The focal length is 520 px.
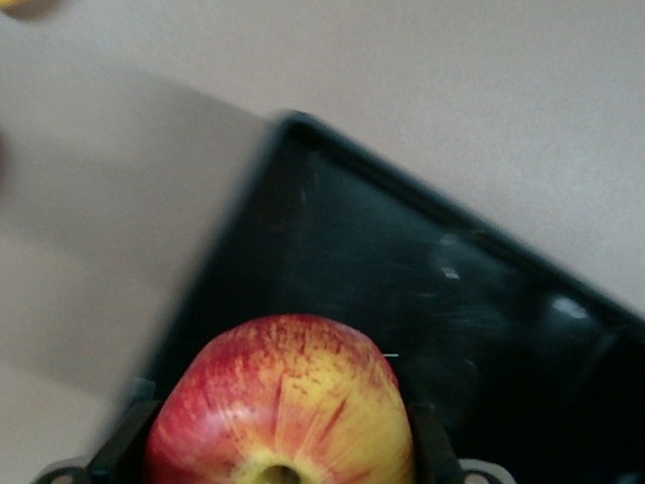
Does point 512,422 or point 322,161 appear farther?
point 512,422

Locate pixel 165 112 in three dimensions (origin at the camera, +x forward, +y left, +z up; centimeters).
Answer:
(36.4, 11.1, 9.2)

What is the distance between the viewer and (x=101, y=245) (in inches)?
15.18

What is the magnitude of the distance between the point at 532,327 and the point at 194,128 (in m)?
0.31

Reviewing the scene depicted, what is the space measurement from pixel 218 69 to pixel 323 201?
0.12 m

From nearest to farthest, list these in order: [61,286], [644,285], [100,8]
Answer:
[100,8] → [61,286] → [644,285]

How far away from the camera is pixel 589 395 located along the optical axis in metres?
0.43

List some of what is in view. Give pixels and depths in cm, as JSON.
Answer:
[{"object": "apple", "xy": [279, 439], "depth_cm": 12.1}, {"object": "box", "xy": [474, 331], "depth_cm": 41.7}]

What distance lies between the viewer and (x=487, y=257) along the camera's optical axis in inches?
15.85

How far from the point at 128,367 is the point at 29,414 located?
0.09m

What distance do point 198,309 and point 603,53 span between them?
14.08 inches

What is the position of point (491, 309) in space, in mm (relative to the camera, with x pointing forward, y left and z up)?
(413, -135, -54)

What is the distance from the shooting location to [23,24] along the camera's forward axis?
34.2 centimetres

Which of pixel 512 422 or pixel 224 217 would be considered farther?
pixel 512 422

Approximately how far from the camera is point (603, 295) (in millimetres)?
420

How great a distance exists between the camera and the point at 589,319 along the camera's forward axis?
0.42m

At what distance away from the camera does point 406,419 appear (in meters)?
0.14

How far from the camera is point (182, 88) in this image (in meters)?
0.36
